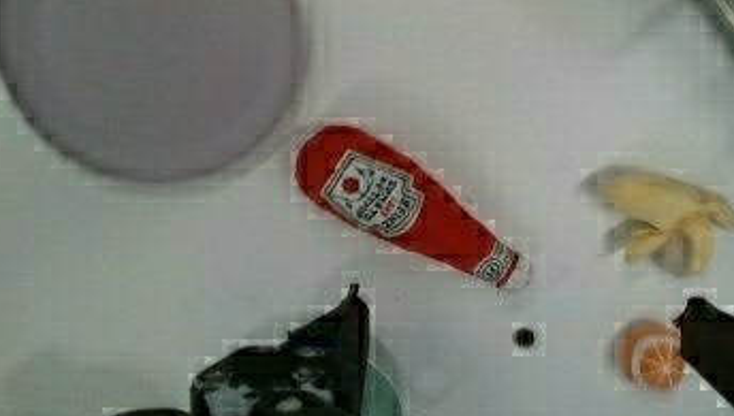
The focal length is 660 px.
Input: Work out how far the surface at x=474, y=376 is from the camera's viewpoint. Use cm. Tell me briefly.
Output: The surface at x=474, y=376 lies at roughly 54.7 cm from the camera.
Input: How far from the camera would you say the Ketchup @ x=402, y=208 is, in cm? Tell me briefly.
Output: In camera coordinates, the Ketchup @ x=402, y=208 has a depth of 51.5 cm.
Input: please estimate depth for the surface at x=314, y=105
Use cm. Tell me briefly.
Output: Looking through the camera, the surface at x=314, y=105 is about 55.3 cm away.
Input: how far away is the surface at x=368, y=240 from the camera in this shot
Use cm. Tell me briefly.
Output: The surface at x=368, y=240 appears at a camera distance of 55.4 cm.
Input: What depth does the camera see the surface at x=577, y=318 at, in cm? Tell me briefly.
Output: The surface at x=577, y=318 has a depth from the camera of 54.5 cm.
